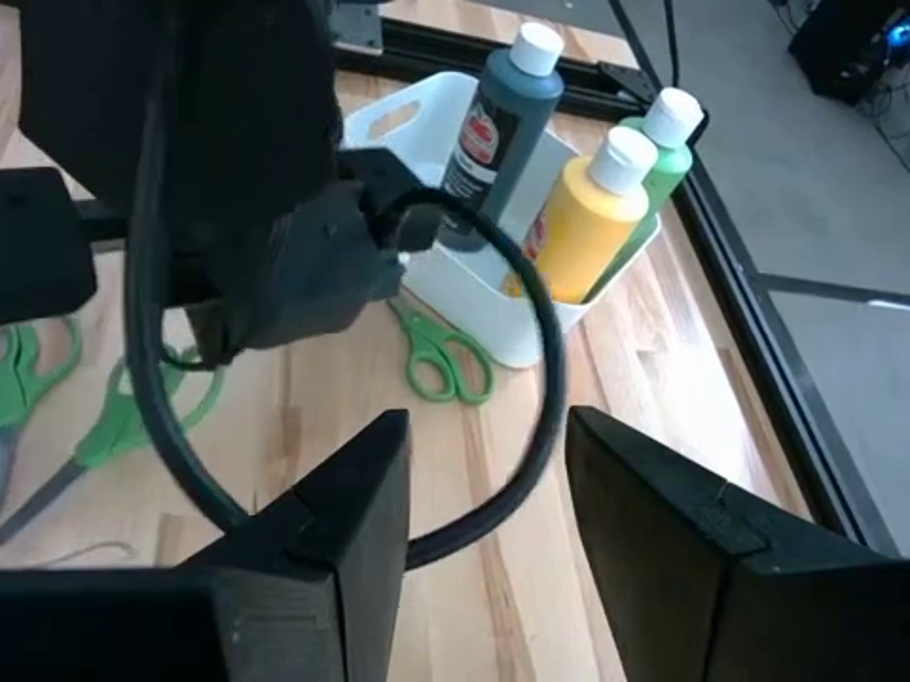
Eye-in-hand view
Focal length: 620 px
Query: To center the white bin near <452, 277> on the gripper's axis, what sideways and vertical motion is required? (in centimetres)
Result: The gripper should go 0.5 centimetres left and 4.4 centimetres down.
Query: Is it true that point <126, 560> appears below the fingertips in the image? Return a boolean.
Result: True.
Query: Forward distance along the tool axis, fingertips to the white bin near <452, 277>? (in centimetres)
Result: It's 28.1 centimetres.
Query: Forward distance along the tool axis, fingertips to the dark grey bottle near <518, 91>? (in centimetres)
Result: It's 28.9 centimetres.
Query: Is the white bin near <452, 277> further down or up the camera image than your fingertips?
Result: The white bin near <452, 277> is further up in the camera image.
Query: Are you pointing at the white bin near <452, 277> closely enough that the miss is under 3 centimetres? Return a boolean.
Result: false
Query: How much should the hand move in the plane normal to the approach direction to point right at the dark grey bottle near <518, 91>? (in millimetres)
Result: Shift 33 millimetres right and 65 millimetres up.
